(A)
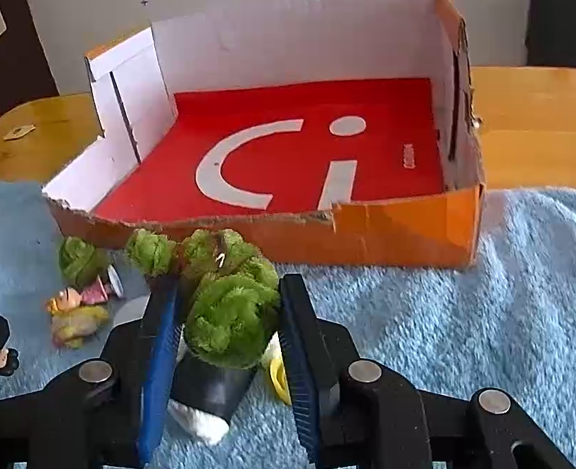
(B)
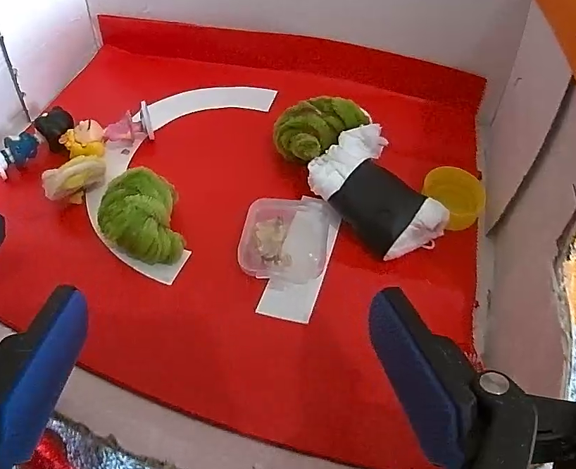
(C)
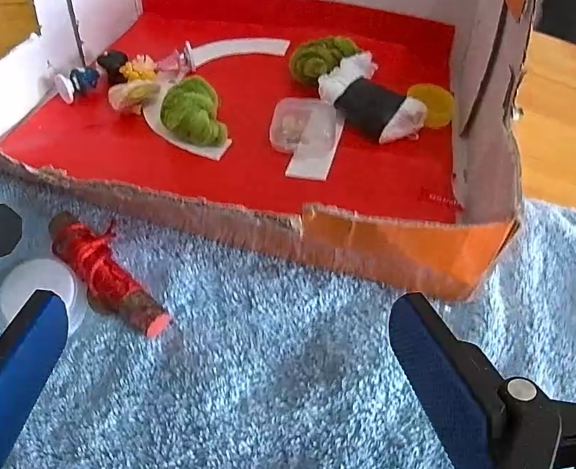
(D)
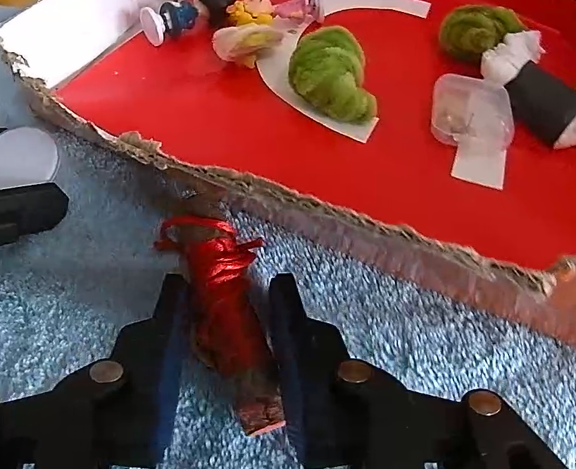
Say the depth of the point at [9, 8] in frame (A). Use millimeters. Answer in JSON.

{"estimate_mm": 1237}

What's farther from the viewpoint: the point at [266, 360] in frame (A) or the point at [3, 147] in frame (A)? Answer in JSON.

{"estimate": "point at [3, 147] in frame (A)"}

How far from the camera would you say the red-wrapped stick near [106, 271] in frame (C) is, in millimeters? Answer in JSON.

{"estimate_mm": 166}

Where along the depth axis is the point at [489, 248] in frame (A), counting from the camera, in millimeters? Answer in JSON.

{"estimate_mm": 236}

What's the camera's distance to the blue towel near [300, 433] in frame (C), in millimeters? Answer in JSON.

{"estimate_mm": 145}

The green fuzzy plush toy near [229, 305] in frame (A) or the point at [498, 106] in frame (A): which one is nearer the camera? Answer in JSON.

{"estimate": "green fuzzy plush toy near [229, 305] in frame (A)"}

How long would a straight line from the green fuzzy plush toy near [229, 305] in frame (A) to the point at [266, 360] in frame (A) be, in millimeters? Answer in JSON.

{"estimate_mm": 100}

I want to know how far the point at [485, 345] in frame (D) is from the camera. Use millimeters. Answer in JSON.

{"estimate_mm": 121}

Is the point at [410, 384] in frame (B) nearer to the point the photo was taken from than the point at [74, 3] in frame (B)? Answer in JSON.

{"estimate": true}

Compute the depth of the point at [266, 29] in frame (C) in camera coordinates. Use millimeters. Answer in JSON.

{"estimate_mm": 308}

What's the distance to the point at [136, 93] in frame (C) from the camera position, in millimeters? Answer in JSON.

{"estimate_mm": 228}

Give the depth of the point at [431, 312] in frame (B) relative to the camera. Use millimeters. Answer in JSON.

{"estimate_mm": 164}

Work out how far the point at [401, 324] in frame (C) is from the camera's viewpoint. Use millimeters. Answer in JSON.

{"estimate_mm": 111}

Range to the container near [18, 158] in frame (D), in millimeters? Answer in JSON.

{"estimate_mm": 141}

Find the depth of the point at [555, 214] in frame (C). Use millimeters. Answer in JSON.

{"estimate_mm": 202}

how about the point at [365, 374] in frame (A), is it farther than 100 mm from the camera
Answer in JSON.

{"estimate": false}

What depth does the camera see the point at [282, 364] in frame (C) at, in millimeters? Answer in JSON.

{"estimate_mm": 161}

